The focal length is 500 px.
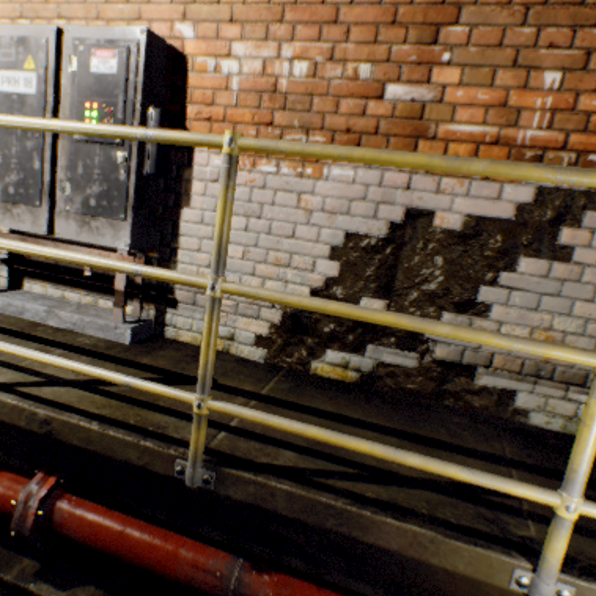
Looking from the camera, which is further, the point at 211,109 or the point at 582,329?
the point at 211,109

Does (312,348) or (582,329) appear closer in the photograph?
(582,329)

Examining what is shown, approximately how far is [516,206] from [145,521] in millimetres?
2464

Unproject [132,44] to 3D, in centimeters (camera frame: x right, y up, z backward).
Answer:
(-98, 149, -290)

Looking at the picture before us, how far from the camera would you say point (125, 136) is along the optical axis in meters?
1.81

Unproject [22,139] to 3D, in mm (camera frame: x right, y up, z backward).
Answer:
(-1832, 1051, -3166)

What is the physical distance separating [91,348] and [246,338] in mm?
990

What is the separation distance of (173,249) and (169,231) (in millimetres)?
121

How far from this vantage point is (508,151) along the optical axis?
281 centimetres

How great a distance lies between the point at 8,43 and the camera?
309 centimetres

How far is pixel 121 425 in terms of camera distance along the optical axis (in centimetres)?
213

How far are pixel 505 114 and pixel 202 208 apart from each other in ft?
5.94

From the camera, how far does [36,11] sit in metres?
3.27

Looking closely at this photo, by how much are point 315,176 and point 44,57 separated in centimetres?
187

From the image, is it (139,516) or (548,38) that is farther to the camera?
(548,38)

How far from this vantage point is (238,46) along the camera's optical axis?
9.89 feet

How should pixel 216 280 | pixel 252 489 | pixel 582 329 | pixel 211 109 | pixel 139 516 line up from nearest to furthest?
pixel 216 280 → pixel 252 489 → pixel 139 516 → pixel 582 329 → pixel 211 109

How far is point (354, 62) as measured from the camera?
2.89 m

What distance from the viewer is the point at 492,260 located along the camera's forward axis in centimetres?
292

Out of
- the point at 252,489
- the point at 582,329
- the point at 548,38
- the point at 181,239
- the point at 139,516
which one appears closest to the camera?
the point at 252,489

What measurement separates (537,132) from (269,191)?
4.79 ft

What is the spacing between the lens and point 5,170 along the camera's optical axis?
3.23m

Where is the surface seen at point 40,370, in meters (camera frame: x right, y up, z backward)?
(-1.40, -0.39, -2.56)
